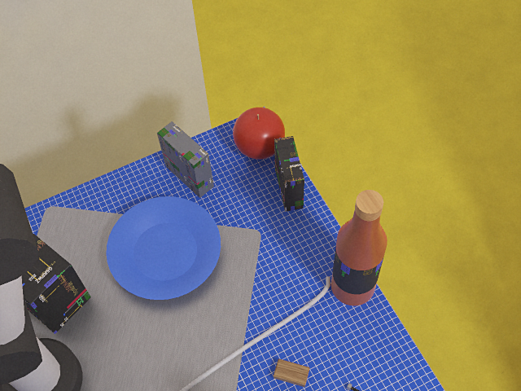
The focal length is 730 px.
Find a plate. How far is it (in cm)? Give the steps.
Location: (163, 248)
Edges: (107, 248), (220, 248)
Apparent size = 220 - 107 = 113 px
Real size ≈ 15.7 cm
Depth = focal length · real size / apparent size = 730 · 15.7 / 113 = 101.4 cm
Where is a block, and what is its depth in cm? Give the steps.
Location: (291, 372)
Edges: (275, 368), (306, 377)
Apparent size = √((306 - 275)² + (377 - 368)²) = 32 px
Real size ≈ 4.1 cm
Depth = focal length · real size / apparent size = 730 · 4.1 / 32 = 93.5 cm
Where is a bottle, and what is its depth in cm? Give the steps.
Location: (360, 251)
Edges: (336, 241), (384, 253)
Apparent size = √((384 - 336)² + (253 - 241)²) = 49 px
Real size ≈ 5.8 cm
Depth = focal length · real size / apparent size = 730 · 5.8 / 49 = 86.4 cm
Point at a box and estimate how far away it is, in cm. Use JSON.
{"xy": [53, 288], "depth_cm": 90.2}
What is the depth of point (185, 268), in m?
1.011
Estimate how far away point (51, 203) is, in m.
1.076
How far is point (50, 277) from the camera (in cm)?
89.6
